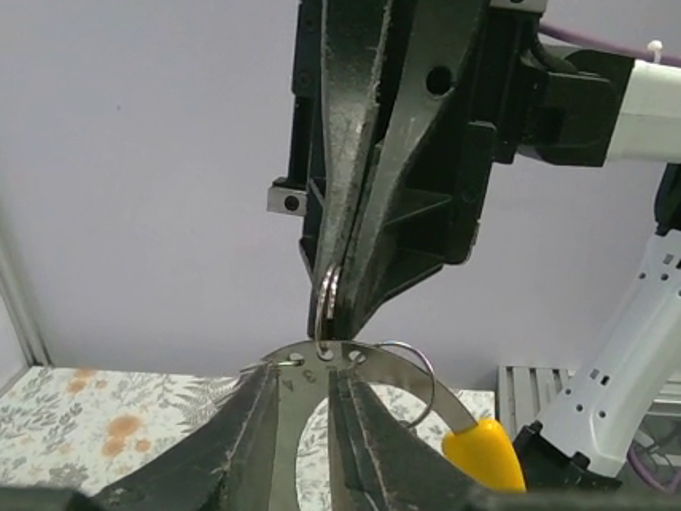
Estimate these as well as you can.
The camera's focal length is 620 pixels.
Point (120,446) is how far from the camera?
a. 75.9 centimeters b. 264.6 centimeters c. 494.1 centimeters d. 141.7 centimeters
a
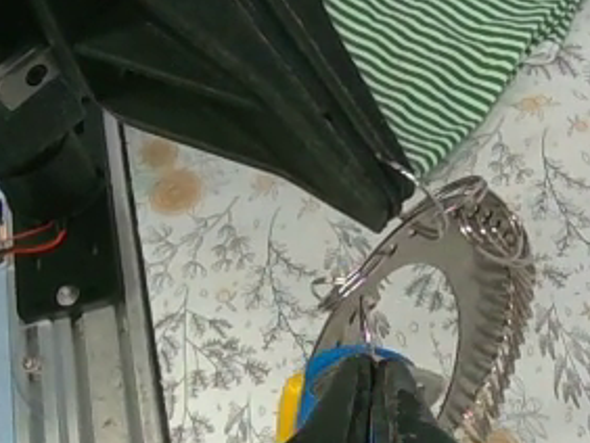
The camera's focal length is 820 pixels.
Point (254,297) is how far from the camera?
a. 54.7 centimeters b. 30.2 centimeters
a
